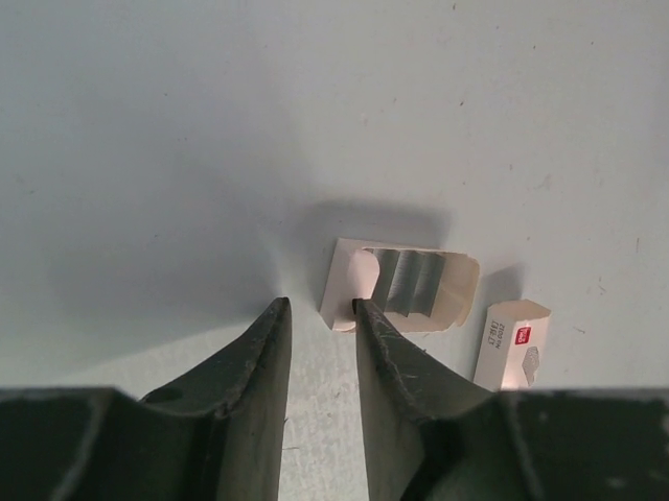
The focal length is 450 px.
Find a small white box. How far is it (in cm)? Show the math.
Location: (516, 328)
Edge pixels: (481, 339), (542, 352)
Span in the image = sqrt((542 - 481)**2 + (352 - 339)**2) = 62 px
True span ~ 2.9 cm
Depth = focal length * true span / span in the image = 450 * 2.9 / 62 = 21.0 cm
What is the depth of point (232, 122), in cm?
12.7
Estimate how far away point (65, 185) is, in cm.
11.0
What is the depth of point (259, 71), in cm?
12.7
